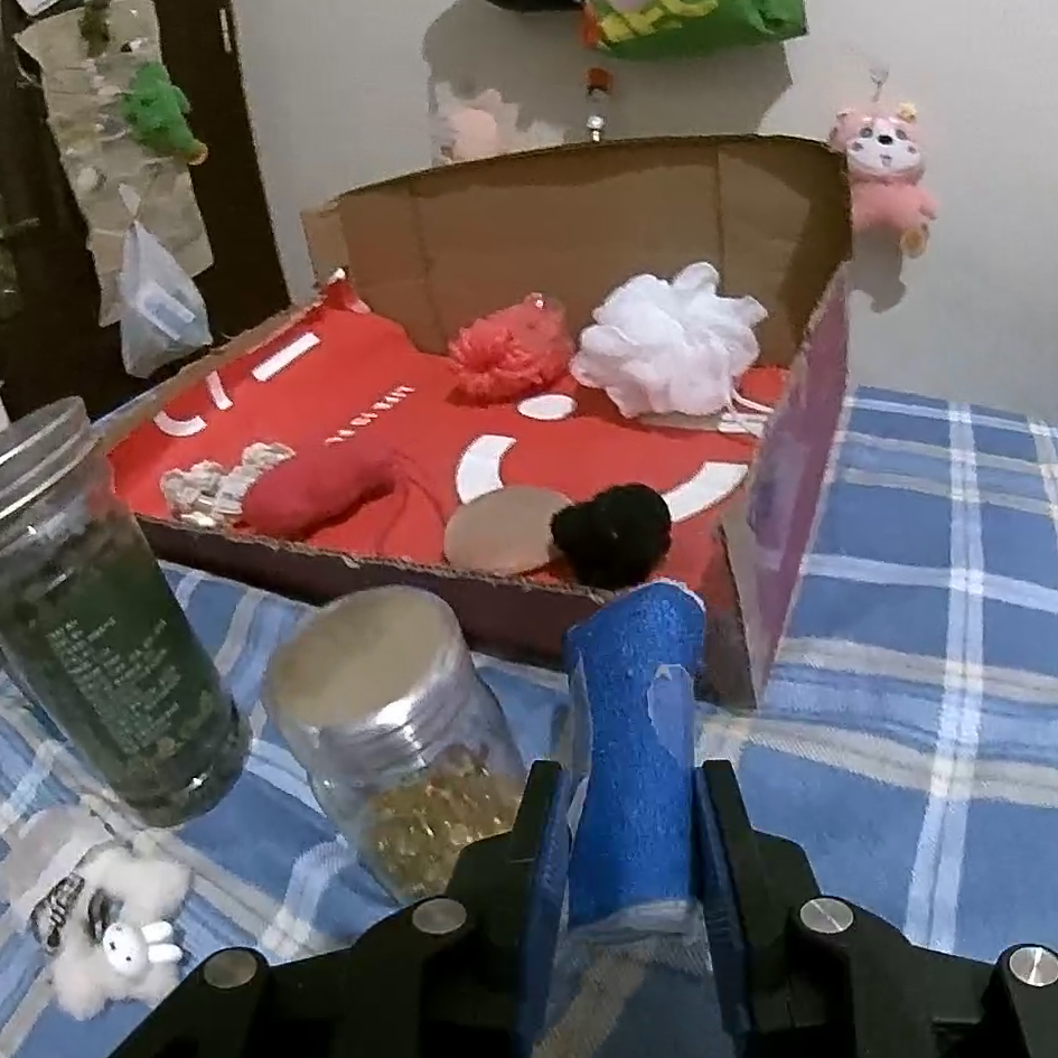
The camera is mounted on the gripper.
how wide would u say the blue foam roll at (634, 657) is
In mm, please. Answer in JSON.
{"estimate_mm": 21}

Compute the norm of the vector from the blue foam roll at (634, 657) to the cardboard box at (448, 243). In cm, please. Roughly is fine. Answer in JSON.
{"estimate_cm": 40}

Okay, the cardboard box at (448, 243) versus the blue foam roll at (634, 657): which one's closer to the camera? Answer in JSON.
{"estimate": "blue foam roll"}

